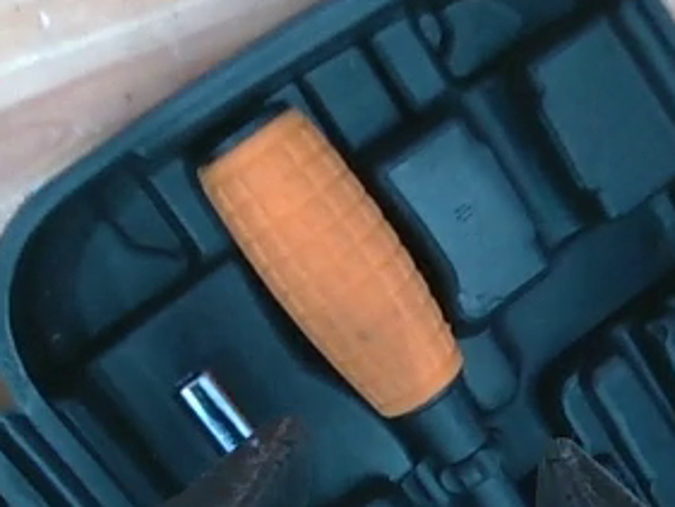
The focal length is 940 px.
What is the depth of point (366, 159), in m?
0.191
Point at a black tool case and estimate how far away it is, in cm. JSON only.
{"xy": [508, 82], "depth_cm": 19.7}
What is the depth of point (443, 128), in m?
0.186
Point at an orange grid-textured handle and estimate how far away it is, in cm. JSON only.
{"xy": [303, 222], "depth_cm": 17.6}
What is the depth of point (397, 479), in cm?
20.2
